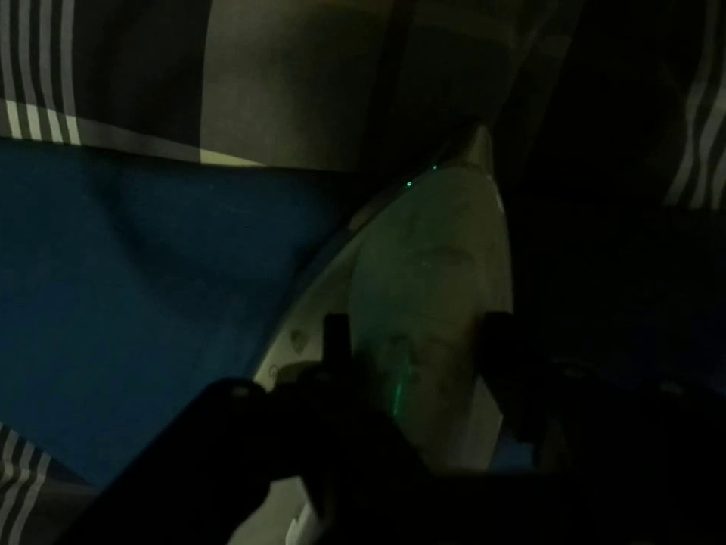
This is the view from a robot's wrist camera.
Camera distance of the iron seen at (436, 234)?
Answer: 7 inches
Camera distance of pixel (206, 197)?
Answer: 10 inches
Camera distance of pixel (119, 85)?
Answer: 10 inches
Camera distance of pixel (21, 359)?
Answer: 11 inches
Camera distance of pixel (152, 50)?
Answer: 10 inches
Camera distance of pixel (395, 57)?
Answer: 9 inches
